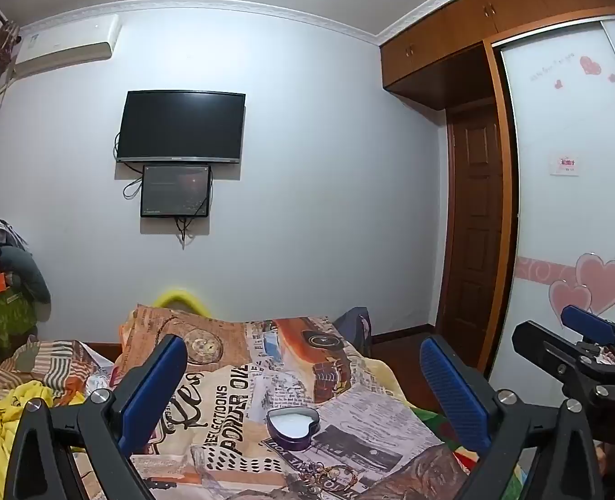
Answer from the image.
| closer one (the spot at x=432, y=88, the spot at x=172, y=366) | the spot at x=172, y=366 |
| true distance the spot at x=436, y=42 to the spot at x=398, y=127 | 2.6 ft |
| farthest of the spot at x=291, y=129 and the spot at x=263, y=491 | the spot at x=291, y=129 |
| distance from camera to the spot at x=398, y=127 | 6.5 ft |
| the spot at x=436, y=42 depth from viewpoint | 4.2 ft |
